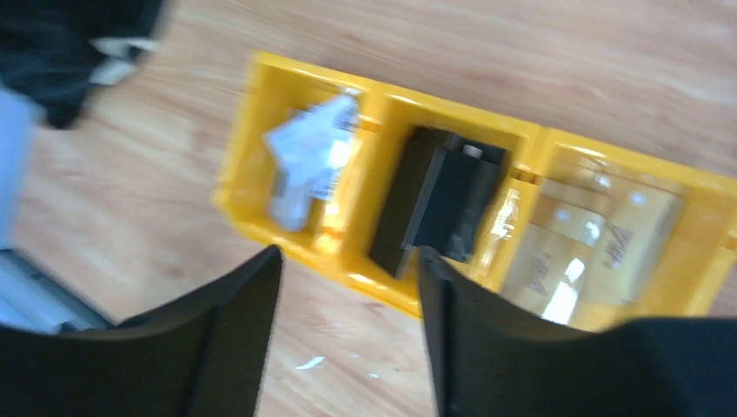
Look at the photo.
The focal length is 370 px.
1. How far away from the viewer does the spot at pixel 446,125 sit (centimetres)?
29.8
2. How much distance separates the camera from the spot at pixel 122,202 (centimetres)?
49.7
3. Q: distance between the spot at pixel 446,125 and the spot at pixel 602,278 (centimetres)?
17.1
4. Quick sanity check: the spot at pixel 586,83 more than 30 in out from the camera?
no
